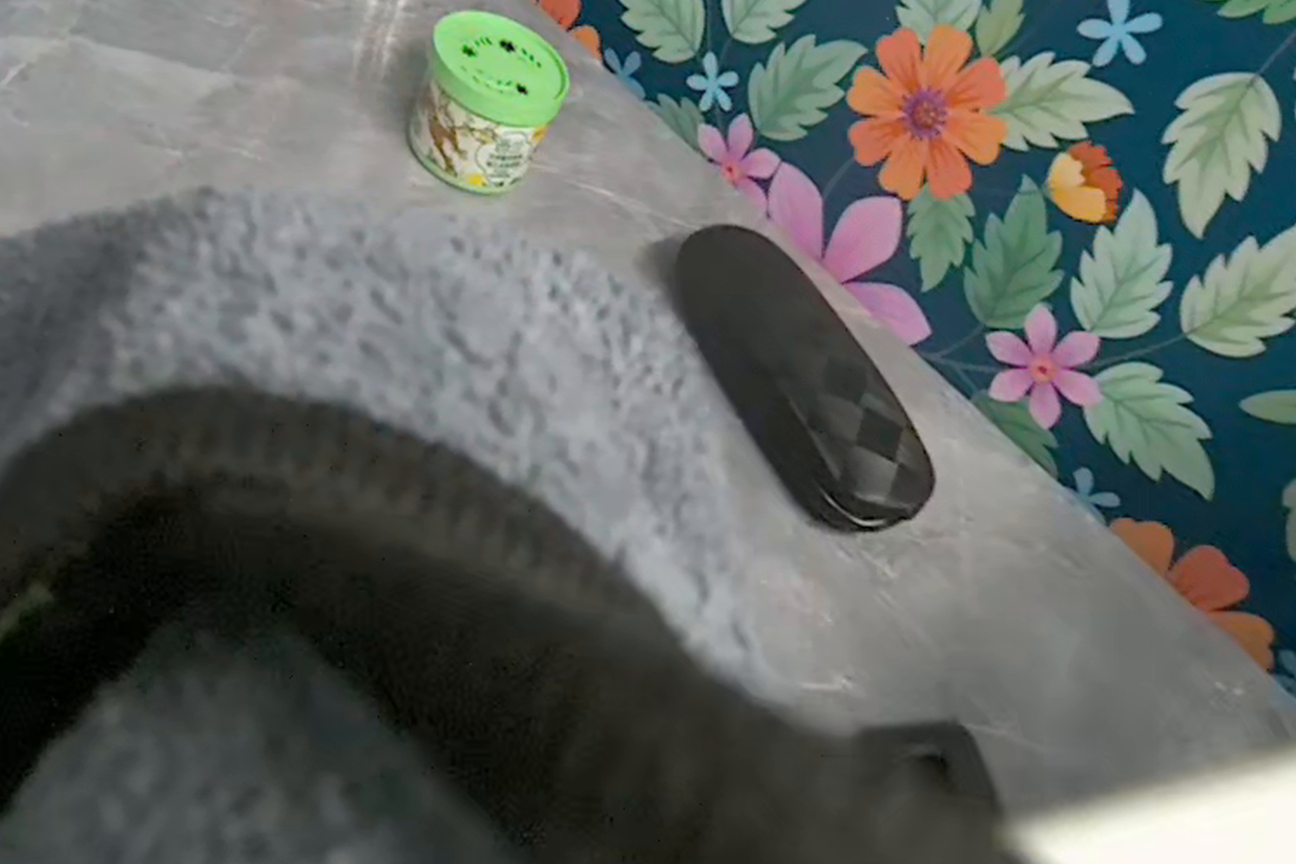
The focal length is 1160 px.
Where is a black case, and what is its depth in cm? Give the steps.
Pixel: (808, 376)
Opposite edges: (699, 231), (895, 524)
Apparent span = √((895 - 699)² + (524 - 231)²) = 353 px
Actual span ≈ 15.7 cm
Depth = focal length × actual span / apparent span = 1160 × 15.7 / 353 = 51.6 cm
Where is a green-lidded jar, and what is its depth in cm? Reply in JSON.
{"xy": [492, 104], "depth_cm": 50.1}
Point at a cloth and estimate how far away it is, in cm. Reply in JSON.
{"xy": [326, 341], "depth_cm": 6.7}
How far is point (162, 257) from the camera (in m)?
0.07
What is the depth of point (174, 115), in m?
0.48
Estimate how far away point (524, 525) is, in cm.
6.4
